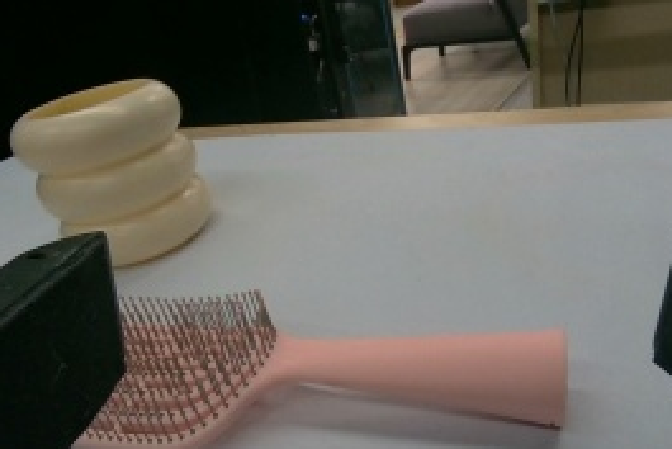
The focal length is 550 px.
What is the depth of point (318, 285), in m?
0.281
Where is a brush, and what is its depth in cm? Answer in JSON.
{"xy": [320, 369], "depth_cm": 19.9}
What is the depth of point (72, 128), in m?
0.306
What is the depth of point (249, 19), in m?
1.399
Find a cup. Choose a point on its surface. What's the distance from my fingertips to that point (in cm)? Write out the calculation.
Where the fingertips would meet: at (392, 293), depth ≈ 11.2 cm
Cup: at (115, 168), depth ≈ 32.4 cm
Forward = object depth − fingertip depth = 32.4 − 11.2 = 21.2 cm
Right of the fingertips ≈ -14.6 cm
Down from the fingertips ≈ -6.1 cm
Total distance = √(forward² + right² + down²) = √(21.2² + (-14.6)² + (-6.1)²) = 26.5 cm
